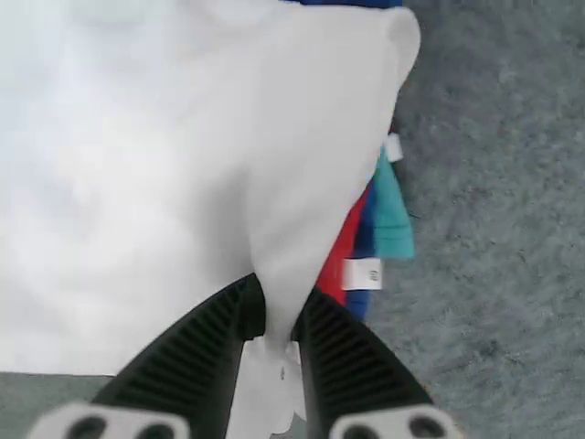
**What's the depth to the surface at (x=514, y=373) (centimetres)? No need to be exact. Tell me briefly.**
From where the picture was taken, the surface at (x=514, y=373) is about 27 centimetres away.

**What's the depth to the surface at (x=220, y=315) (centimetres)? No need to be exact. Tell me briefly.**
From where the picture was taken, the surface at (x=220, y=315) is about 11 centimetres away.

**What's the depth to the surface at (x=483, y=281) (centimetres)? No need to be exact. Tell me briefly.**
From where the picture was taken, the surface at (x=483, y=281) is about 26 centimetres away.

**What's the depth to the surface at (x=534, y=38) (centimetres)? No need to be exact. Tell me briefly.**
From where the picture was taken, the surface at (x=534, y=38) is about 24 centimetres away.

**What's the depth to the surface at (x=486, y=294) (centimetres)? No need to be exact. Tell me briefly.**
From where the picture was taken, the surface at (x=486, y=294) is about 26 centimetres away.

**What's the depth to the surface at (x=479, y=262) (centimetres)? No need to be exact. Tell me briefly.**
From where the picture was taken, the surface at (x=479, y=262) is about 26 centimetres away.

